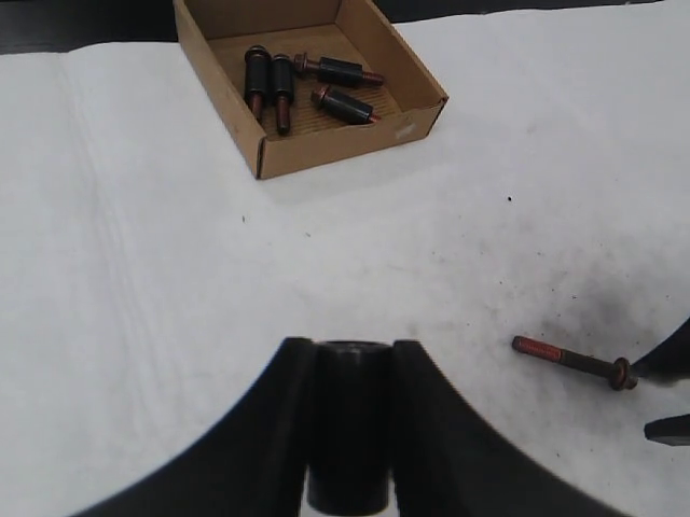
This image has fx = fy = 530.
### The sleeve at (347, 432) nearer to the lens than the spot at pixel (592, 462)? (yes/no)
yes

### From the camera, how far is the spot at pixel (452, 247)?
36.7 centimeters

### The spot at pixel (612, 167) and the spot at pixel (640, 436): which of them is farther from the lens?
the spot at pixel (612, 167)

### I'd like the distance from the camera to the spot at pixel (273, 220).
34.6 centimeters

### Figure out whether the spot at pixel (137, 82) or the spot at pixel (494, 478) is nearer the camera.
the spot at pixel (494, 478)

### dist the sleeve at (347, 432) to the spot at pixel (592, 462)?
25.1 centimeters

